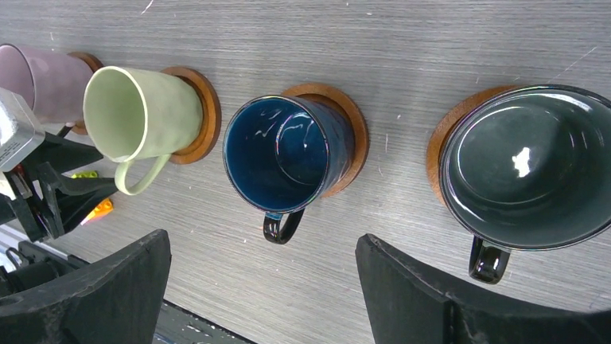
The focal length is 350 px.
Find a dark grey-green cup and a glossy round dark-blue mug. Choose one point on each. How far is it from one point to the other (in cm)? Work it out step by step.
Dark grey-green cup: at (525, 158), depth ~ 25.3 cm
Glossy round dark-blue mug: at (289, 135), depth ~ 33.4 cm
Gap across the image ~ 17.4 cm
Depth gap = 33.4 - 25.3 = 8.1 cm
Total distance = sqrt(gap across the image**2 + depth gap**2) = sqrt(17.4**2 + 8.1**2) = 19.2 cm
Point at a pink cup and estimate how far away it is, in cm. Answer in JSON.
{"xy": [47, 76], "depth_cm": 38.2}
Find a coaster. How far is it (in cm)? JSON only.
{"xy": [328, 95], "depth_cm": 31.1}
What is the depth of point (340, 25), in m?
0.305
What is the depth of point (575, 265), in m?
0.263
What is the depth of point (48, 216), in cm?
29.8
